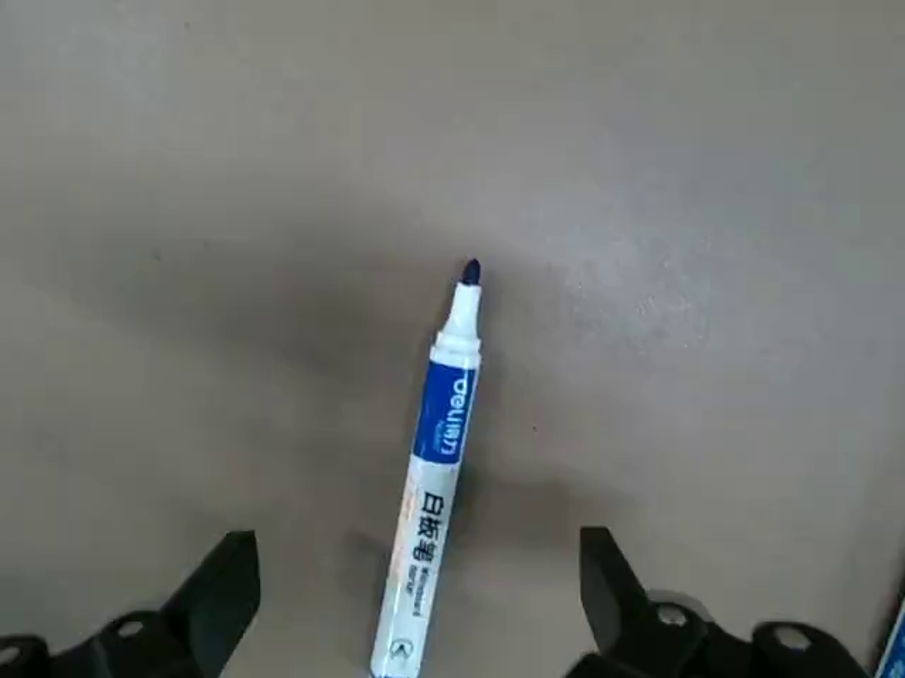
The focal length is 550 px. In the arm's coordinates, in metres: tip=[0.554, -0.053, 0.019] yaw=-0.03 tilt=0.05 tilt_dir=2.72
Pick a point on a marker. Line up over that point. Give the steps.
Marker: at (431, 473)
Spot straight below the gripper: (425, 526)
Error right in the picture ≈ 0.002 m
Error up in the picture ≈ 0.017 m
Picture right, in the arm's axes = (cos(yaw), sin(yaw)) = (cos(-0.03), sin(-0.03)) = (1.000, -0.030)
Picture up, in the arm's axes = (-sin(yaw), cos(yaw)) = (0.030, 1.000)
Move = error right × picture right + error up × picture up = 0.002 × (1.000, -0.030) + 0.017 × (0.030, 1.000) = (0.003, 0.017) m
New position = tip + move = (0.554, -0.053) + (0.003, 0.017) = (0.557, -0.036) m
Length of the move = √(0.003² + 0.017²) = 0.017 m
Lined up to begin with (within 0.02 m)? 0.017 < 0.02, so yes
